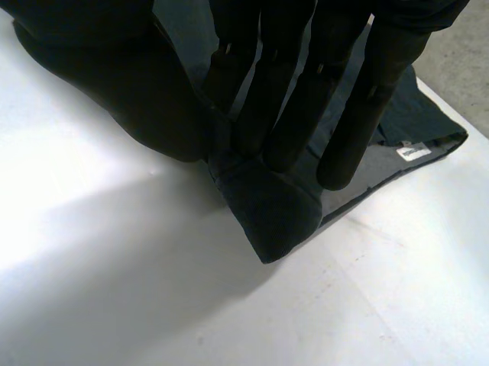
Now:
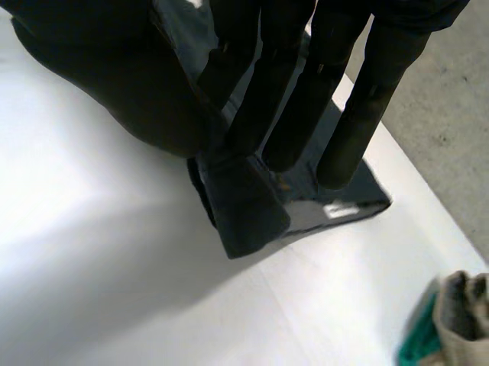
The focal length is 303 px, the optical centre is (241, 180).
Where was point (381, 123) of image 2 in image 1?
[419, 80]
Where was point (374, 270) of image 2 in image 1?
[468, 242]
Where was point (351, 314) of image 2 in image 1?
[462, 302]
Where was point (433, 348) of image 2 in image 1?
out of view
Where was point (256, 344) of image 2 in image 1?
out of view
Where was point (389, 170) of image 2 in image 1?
hidden
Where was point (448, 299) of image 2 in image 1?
out of view
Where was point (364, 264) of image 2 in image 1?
[455, 235]
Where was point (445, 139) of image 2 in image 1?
out of view
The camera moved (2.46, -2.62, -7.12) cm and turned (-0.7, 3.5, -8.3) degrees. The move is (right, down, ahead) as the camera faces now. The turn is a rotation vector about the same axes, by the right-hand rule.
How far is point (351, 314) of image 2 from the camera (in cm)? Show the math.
Match in image 1: (462, 302)
Lens distortion: small
Corrected for the turn = (462, 302) rotated by (0.7, -3.5, 8.3) degrees = (415, 321)
Shift in x = 415 − 351 = 64 px
Pixels from centre = 415 − 241 = 174 px
Depth = (focal length × move right − pixels from centre × move ahead) ÷ shift = (303 × 2.46 − 174 × (-7.12)) ÷ 64 = (745.38 − (-1238.88)) ÷ 64 = 1984.26 ÷ 64 = 31.0 cm
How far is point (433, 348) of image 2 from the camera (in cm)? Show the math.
Match in image 1: out of view, so can't triangulate
Estimated depth ≈ 30.0 cm
